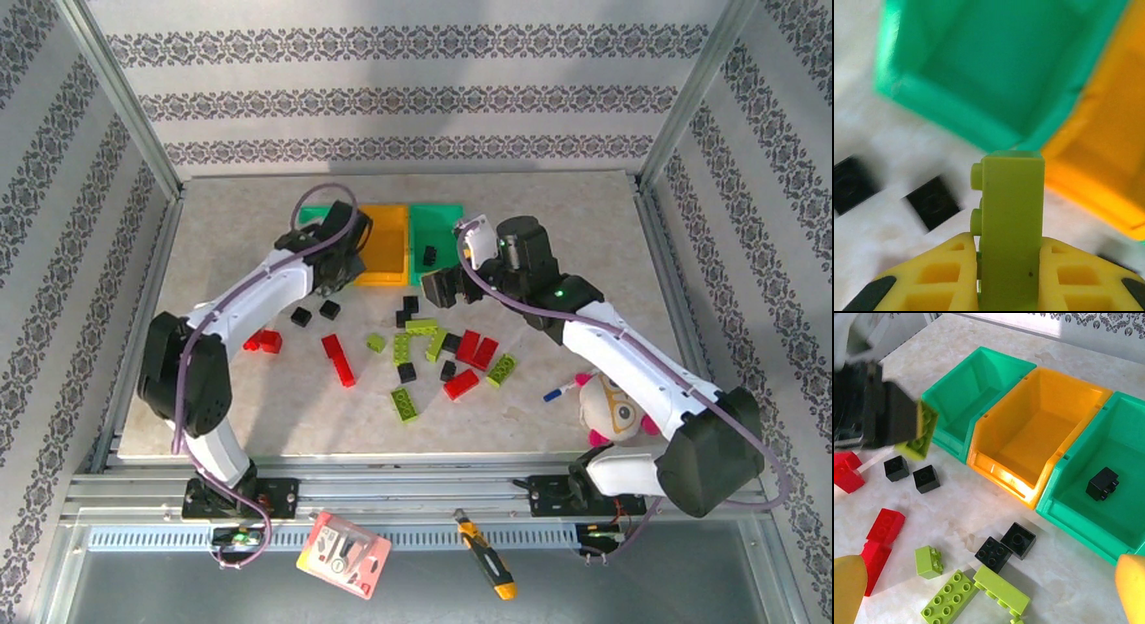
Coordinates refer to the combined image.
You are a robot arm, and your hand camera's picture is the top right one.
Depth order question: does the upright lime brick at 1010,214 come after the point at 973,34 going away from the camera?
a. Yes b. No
b
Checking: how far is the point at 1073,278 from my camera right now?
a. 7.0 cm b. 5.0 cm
a
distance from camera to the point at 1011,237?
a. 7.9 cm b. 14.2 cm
a
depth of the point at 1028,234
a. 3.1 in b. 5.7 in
a
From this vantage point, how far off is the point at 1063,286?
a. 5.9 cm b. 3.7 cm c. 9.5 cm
a
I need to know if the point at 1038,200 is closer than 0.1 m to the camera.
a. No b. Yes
b
